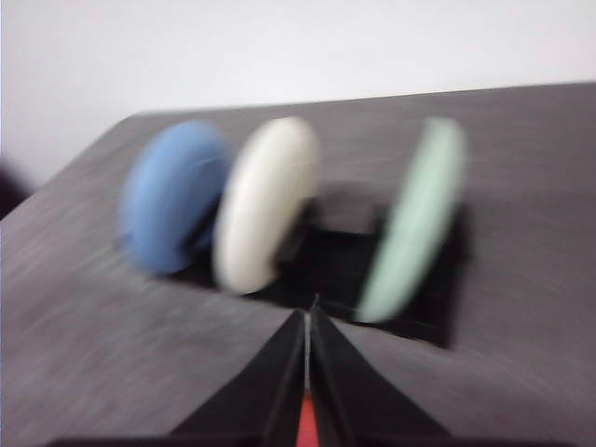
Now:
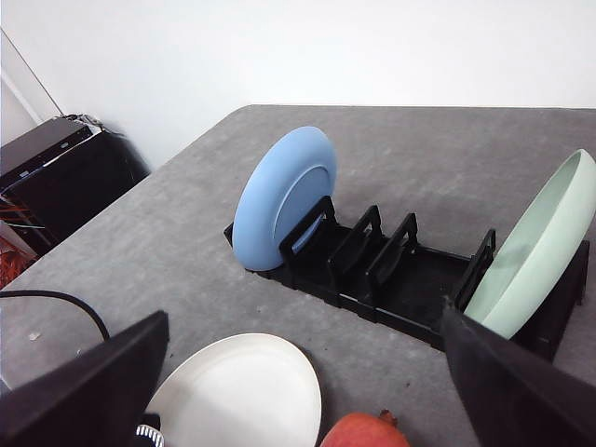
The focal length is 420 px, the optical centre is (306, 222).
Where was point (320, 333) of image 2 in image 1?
[237, 328]
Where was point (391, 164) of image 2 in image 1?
hidden
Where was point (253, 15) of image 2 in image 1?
[130, 15]
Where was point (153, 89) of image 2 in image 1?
[28, 102]
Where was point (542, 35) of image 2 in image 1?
[409, 23]
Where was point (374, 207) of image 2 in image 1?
hidden
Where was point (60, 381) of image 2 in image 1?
on the gripper
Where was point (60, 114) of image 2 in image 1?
out of view
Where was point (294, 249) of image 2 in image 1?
[196, 248]
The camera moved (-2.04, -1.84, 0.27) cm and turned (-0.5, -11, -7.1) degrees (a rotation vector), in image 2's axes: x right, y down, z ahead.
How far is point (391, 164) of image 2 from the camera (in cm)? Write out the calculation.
Same point in image 1: hidden, so can't triangulate
Depth by eye ~ 70.9 cm
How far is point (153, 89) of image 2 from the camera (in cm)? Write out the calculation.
Same point in image 1: (28, 102)
Lens distortion: small
Corrected for the turn = (28, 102) rotated by (0.5, 11, 7.1) degrees = (146, 84)
Shift in x = 146 - 153 = -7 px, too small to triangulate
Depth by eye ~ 134.7 cm
